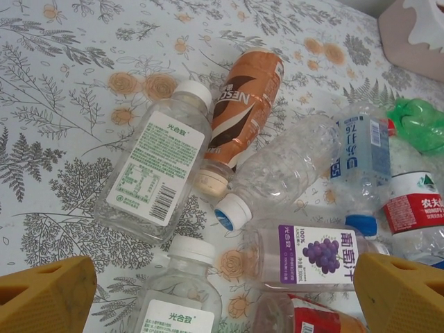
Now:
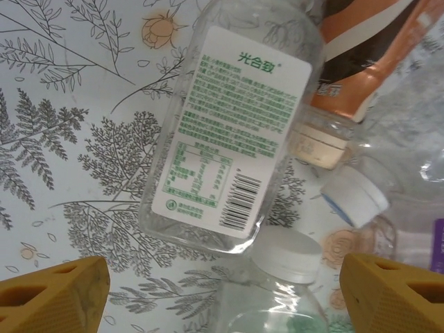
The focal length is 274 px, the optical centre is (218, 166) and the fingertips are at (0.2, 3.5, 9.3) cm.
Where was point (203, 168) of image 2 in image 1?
[142, 179]
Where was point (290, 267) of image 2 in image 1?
[193, 249]
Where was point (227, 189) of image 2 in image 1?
[155, 193]
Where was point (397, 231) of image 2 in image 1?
[260, 236]
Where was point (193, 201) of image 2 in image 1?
[133, 197]
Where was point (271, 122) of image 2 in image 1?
[183, 160]
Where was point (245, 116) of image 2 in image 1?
[169, 155]
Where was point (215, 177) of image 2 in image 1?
[149, 185]
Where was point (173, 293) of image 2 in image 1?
[101, 298]
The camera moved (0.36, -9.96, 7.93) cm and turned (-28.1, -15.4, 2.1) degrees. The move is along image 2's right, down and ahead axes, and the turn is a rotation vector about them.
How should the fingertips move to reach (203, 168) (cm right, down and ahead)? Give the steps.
Match in image 1: (142, 179)
Lens distortion: small
Corrected for the turn = (142, 179) rotated by (28.1, 15.4, -2.1) degrees = (213, 39)
Disparity in y = 39 - 168 = -129 px
Pixels from centre = 39 - 166 = -127 px
Depth = (focal length · move down - pixels from centre · move ahead) / disparity = (274 · (-9.96) - (-127) · 7.93) / (-129) = (-2729.04 - (-1007.11)) / (-129) = -1721.93 / (-129) = 13.3 cm
Right of the camera = (x - centre x) · depth / focal length = (203 - 218) · 13.3 / 274 = -0.7 cm
Down from the camera = (y - centre y) · depth / focal length = (168 - 166) · 13.3 / 274 = 0.1 cm
From the fingertips = (right, down, depth) - fingertips = (-0.7, 0.1, 13.3) - (0.2, 3.5, 9.3) = (-0.9, -3.4, 4.0) cm
Between the fingers? no
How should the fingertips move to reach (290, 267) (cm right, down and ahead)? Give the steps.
Match in image 1: (193, 249)
Lens distortion: small
Corrected for the turn = (193, 249) rotated by (28.1, 15.4, -2.1) degrees = (269, 110)
Disparity in y = 110 - 267 = -157 px
Pixels from centre = 110 - 166 = -56 px
Depth = (focal length · move down - pixels from centre · move ahead) / disparity = (274 · (-9.96) - (-56) · 7.93) / (-157) = (-2729.04 - (-444.08)) / (-157) = -2284.96 / (-157) = 14.6 cm
Right of the camera = (x - centre x) · depth / focal length = (290 - 218) · 14.6 / 274 = 3.8 cm
Down from the camera = (y - centre y) · depth / focal length = (267 - 166) · 14.6 / 274 = 5.4 cm
From the fingertips = (right, down, depth) - fingertips = (3.8, 5.4, 14.6) - (0.2, 3.5, 9.3) = (3.6, 1.9, 5.3) cm
Between the fingers? no
